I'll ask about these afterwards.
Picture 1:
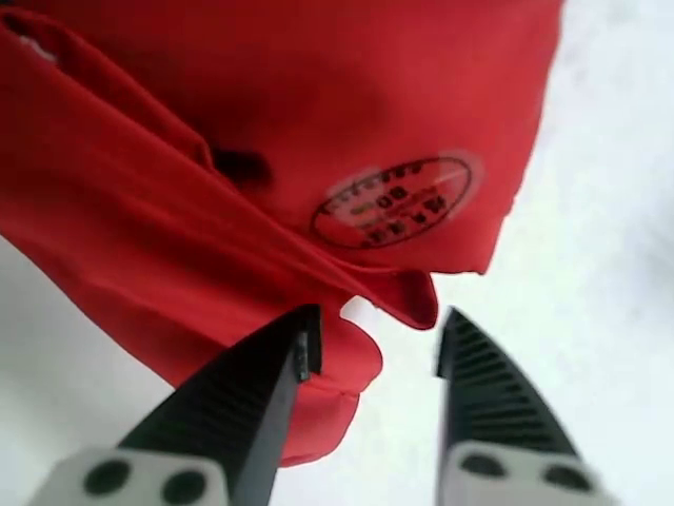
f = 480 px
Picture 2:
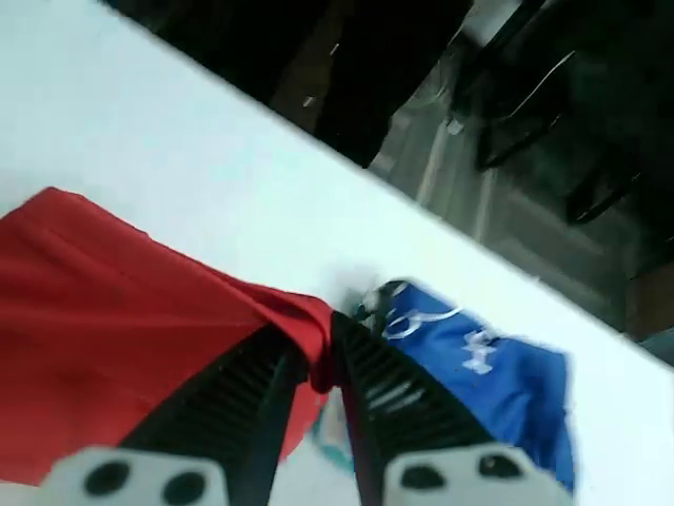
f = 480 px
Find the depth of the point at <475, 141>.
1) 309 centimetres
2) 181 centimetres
2) 181 centimetres
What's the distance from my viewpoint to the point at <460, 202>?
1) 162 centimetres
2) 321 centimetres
1) 162 centimetres
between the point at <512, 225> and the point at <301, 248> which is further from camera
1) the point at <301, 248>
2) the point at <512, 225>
2) the point at <512, 225>
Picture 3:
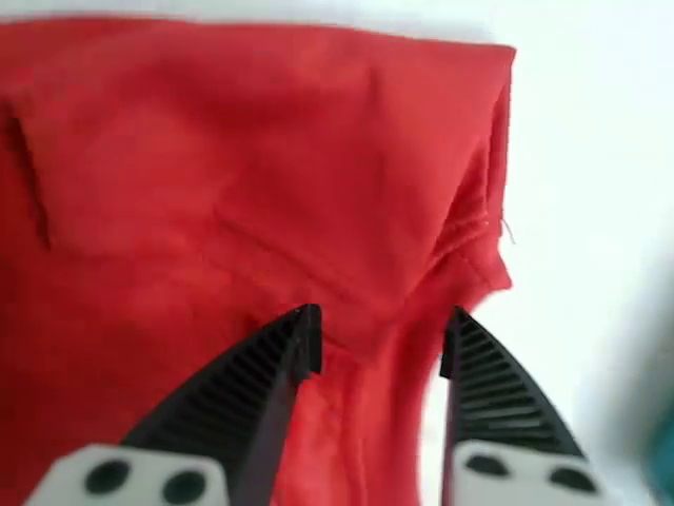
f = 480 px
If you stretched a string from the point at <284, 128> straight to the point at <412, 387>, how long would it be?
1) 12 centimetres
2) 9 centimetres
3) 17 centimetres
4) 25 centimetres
2) 9 centimetres
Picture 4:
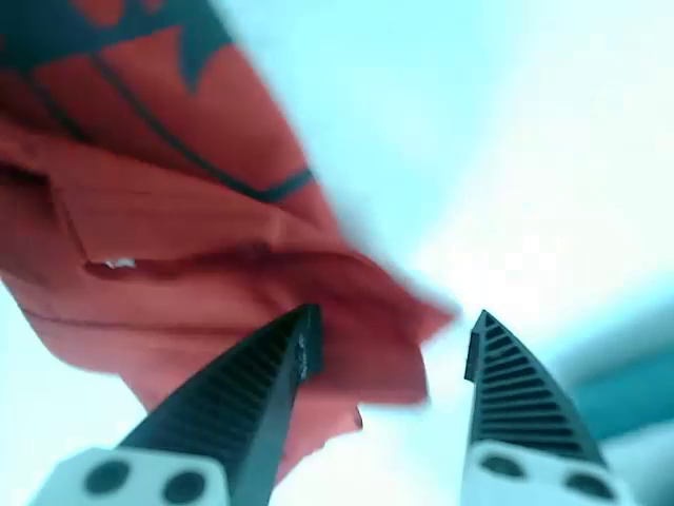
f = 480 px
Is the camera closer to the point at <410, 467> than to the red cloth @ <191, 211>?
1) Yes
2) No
2) No
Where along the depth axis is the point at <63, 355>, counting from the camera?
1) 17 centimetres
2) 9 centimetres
1) 17 centimetres
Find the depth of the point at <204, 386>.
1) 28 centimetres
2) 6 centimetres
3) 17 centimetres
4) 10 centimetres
4) 10 centimetres
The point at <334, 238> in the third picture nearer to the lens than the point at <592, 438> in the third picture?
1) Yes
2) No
1) Yes
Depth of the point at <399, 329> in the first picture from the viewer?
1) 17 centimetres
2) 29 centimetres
1) 17 centimetres
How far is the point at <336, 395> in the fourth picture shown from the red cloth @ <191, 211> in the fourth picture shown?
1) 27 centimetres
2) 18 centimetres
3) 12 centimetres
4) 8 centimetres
4) 8 centimetres
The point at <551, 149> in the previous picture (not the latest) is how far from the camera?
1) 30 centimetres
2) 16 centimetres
2) 16 centimetres
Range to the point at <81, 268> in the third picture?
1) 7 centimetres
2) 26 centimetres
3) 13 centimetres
3) 13 centimetres
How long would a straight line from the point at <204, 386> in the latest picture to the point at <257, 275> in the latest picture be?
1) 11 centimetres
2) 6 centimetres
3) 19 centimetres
2) 6 centimetres
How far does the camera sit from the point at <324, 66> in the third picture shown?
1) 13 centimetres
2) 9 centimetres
1) 13 centimetres
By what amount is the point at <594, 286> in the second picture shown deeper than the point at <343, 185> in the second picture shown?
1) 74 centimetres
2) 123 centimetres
2) 123 centimetres
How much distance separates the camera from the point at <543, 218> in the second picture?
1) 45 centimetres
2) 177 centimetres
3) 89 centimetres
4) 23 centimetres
2) 177 centimetres
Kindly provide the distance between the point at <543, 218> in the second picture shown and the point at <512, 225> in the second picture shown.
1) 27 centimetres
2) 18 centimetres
2) 18 centimetres
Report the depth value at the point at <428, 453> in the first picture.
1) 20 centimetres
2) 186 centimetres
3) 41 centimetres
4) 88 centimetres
1) 20 centimetres
